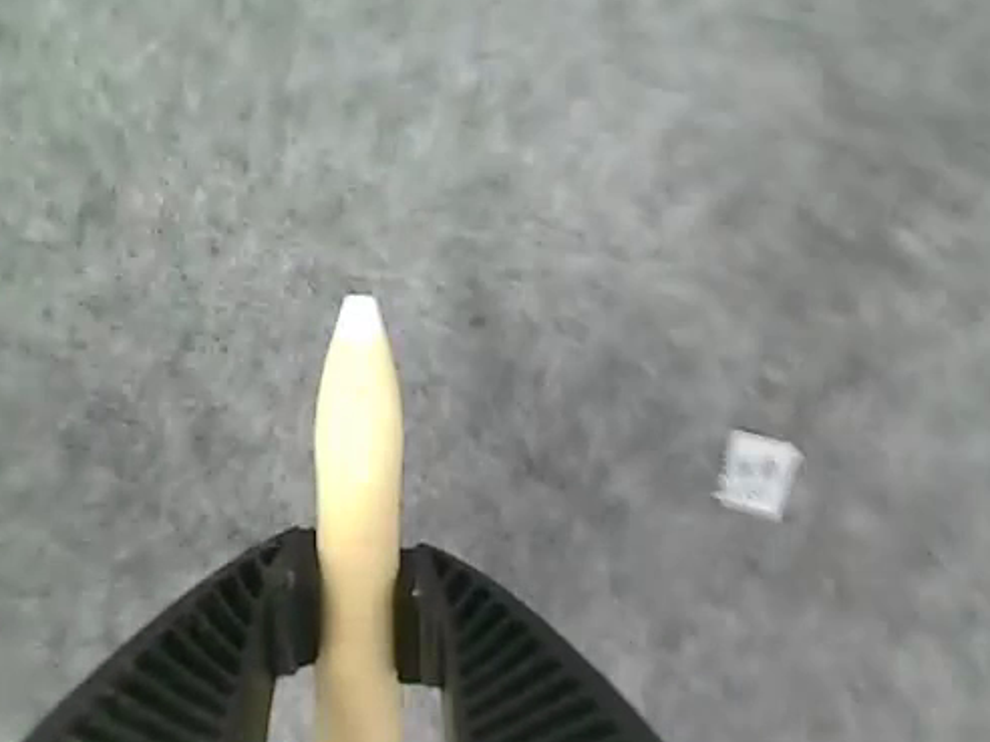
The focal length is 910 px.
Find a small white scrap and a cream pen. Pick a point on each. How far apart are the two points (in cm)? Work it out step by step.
Small white scrap: at (761, 475), depth ≈ 16.7 cm
Cream pen: at (359, 459), depth ≈ 12.4 cm
Difference across the image ≈ 7.1 cm
Depth difference = 16.7 − 12.4 = 4.3 cm
Straight-line distance = √(difference across the image² + depth difference²) = √(7.1² + 4.3²) = 8.3 cm
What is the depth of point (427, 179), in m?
0.15
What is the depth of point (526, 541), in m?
0.16
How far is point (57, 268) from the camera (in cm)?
14.5
